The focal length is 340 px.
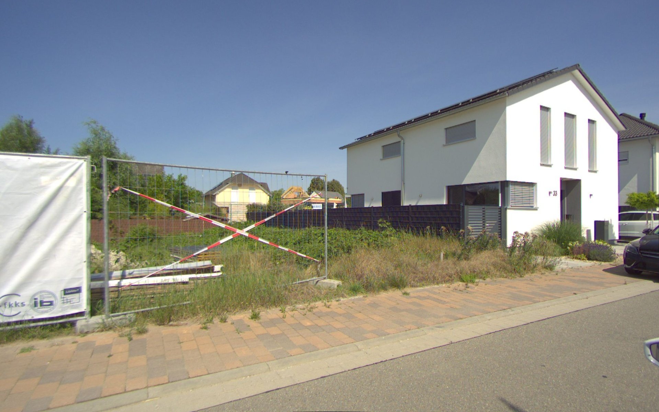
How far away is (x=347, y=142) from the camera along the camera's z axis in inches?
828

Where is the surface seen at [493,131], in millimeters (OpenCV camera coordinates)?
(6246, -2734, 12844)

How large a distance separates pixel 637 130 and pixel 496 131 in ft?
47.0

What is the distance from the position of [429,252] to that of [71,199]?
7740mm

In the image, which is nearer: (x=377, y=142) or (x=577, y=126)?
(x=577, y=126)

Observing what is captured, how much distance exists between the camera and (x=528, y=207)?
43.3 feet

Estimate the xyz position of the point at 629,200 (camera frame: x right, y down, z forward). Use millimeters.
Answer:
(13671, -224, 15283)

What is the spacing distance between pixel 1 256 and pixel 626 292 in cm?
937

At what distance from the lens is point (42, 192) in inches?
144

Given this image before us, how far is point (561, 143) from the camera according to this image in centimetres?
1460

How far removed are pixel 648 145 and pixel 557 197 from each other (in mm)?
11249

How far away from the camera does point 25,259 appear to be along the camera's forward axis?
3643 mm

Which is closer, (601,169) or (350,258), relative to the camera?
(350,258)

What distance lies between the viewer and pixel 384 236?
10237 millimetres

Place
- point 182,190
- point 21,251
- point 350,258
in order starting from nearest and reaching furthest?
point 21,251
point 350,258
point 182,190

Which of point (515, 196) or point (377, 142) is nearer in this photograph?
point (515, 196)

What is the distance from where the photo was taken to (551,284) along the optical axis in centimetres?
667

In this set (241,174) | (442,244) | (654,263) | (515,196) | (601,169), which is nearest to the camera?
(654,263)

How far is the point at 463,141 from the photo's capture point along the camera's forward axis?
1399 centimetres

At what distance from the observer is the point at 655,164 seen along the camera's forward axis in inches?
791

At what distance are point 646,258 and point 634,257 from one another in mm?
233

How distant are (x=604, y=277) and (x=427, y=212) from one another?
5.86 meters

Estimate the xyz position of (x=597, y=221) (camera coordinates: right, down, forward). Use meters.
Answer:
(11.77, 0.67, 14.74)
